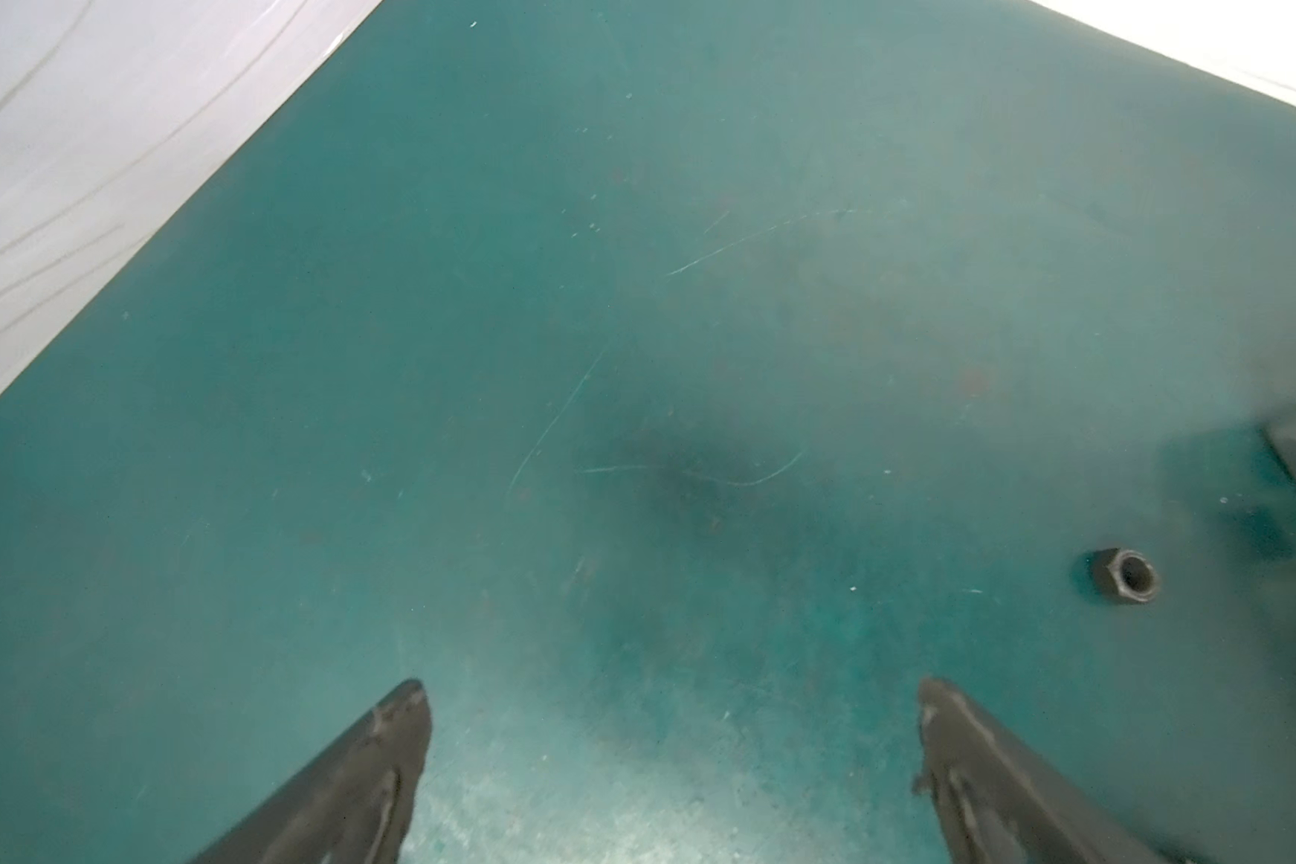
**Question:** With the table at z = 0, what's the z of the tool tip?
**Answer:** The tips are 0.118 meters up.

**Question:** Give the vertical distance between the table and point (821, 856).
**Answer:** It's 0.000 meters up.

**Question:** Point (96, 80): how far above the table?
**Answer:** It's 0.031 meters up.

